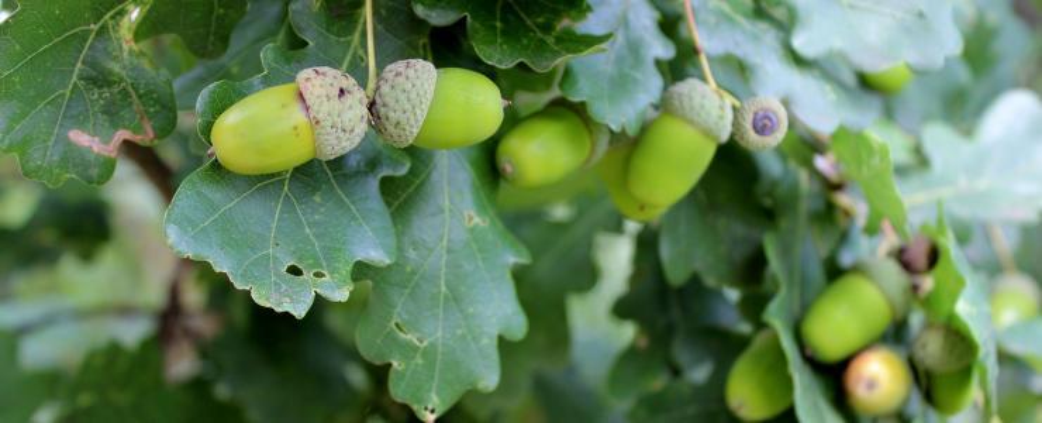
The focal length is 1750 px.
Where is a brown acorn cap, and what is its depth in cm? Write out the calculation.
Position in the image: (334, 110)
Edge pixels: (320, 66), (345, 152)
Size in pixels = √((345 - 320)² + (152 - 66)²) = 90 px
Real size ≈ 1.6 cm
Distance = focal length · real size / size in pixels = 1750 · 1.6 / 90 = 31.1 cm
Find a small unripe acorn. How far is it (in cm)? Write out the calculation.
Position in the image: (292, 123)
Edge pixels: (214, 150), (365, 99)
Size in pixels = √((365 - 214)² + (150 - 99)²) = 159 px
Real size ≈ 2.9 cm
Distance = focal length · real size / size in pixels = 1750 · 2.9 / 159 = 31.9 cm
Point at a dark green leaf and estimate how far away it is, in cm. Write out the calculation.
Position in the image: (287, 224)
Edge pixels: (169, 238), (389, 216)
Size in pixels = √((389 - 169)² + (238 - 216)²) = 221 px
Real size ≈ 4.2 cm
Distance = focal length · real size / size in pixels = 1750 · 4.2 / 221 = 33.3 cm
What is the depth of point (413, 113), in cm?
32.7
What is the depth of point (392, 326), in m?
0.370
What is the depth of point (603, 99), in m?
0.374
